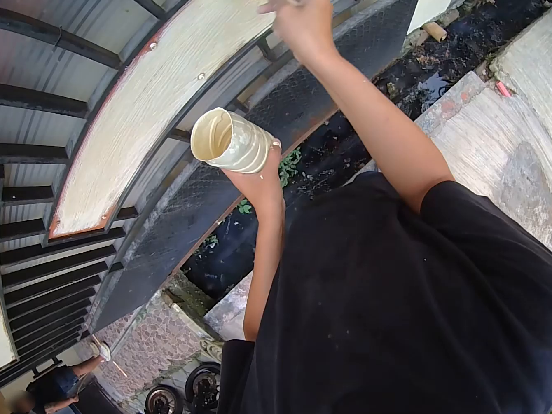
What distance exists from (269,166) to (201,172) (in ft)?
1.590

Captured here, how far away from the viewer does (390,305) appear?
18.2cm

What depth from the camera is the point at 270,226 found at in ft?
1.379

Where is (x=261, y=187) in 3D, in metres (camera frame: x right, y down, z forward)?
(-0.024, -0.031, 0.418)

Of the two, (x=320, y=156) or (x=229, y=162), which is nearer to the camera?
(x=229, y=162)

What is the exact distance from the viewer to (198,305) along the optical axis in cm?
173.8

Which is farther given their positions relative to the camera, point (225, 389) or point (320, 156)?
point (320, 156)

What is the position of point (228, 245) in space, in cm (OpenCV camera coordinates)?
(-38.8, 30.7, 200.9)

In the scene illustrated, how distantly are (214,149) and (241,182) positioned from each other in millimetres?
75

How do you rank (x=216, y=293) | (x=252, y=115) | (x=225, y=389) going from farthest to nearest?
1. (x=216, y=293)
2. (x=252, y=115)
3. (x=225, y=389)

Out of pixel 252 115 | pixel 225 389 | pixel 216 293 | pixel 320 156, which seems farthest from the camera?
pixel 216 293

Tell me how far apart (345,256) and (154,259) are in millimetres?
1100

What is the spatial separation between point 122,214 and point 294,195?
130.4 centimetres

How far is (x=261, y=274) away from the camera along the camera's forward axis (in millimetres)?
419

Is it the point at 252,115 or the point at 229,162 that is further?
the point at 252,115

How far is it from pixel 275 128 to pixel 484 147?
1218 millimetres

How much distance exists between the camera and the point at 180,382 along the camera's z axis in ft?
6.436

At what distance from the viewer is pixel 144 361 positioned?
6.435 ft

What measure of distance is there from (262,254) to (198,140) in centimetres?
21.2

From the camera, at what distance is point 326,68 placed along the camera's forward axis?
0.273 m

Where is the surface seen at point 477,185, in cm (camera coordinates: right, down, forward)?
(115.2, -14.3, 112.7)

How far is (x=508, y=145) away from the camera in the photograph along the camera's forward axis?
101.4cm

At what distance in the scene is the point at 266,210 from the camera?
420 millimetres
